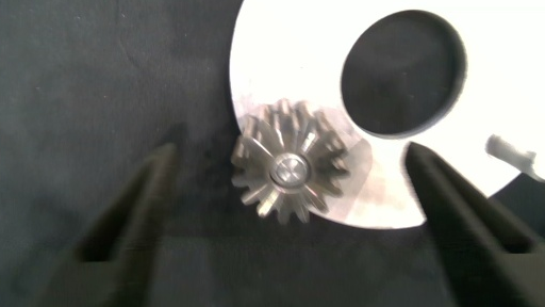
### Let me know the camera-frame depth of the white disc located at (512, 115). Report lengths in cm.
14.3 cm

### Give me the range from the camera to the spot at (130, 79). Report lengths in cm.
14.2 cm

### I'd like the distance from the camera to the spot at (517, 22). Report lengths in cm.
13.1 cm

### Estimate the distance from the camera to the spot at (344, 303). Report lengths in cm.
18.5 cm

